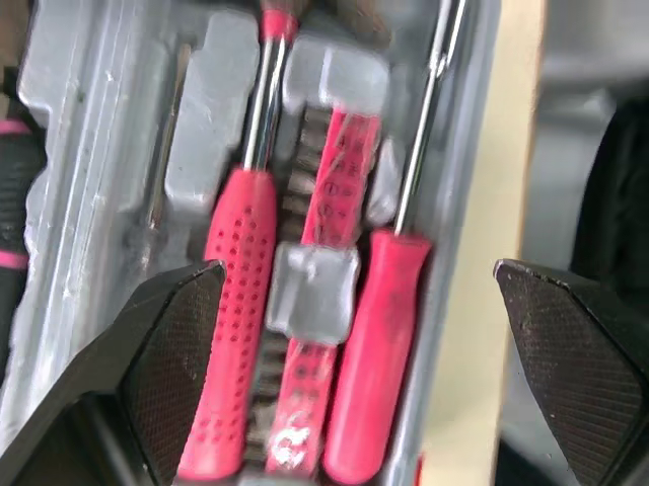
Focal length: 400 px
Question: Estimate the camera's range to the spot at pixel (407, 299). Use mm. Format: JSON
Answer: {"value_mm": 132}

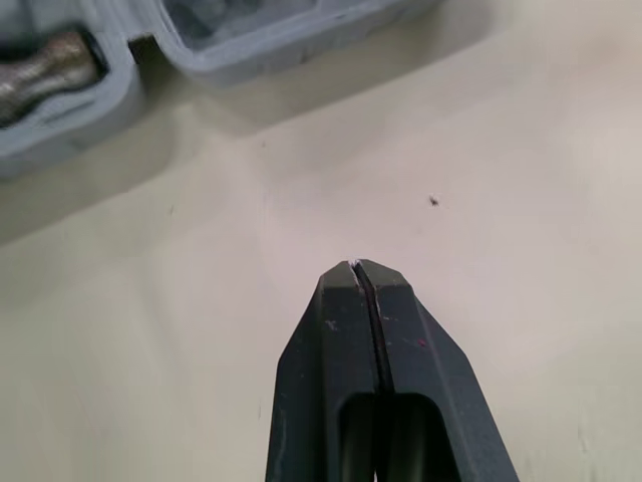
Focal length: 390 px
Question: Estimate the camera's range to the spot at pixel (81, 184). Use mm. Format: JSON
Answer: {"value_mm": 120}

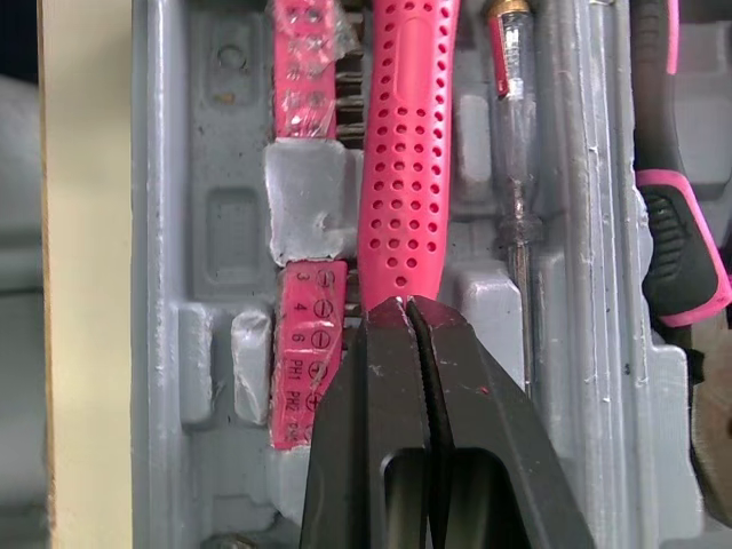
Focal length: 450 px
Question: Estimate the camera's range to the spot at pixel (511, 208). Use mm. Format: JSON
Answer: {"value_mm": 123}

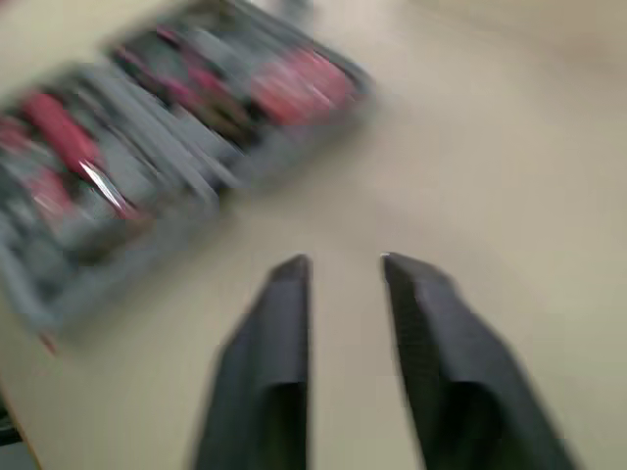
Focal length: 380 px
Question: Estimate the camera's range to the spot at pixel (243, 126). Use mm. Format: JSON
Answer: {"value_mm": 250}

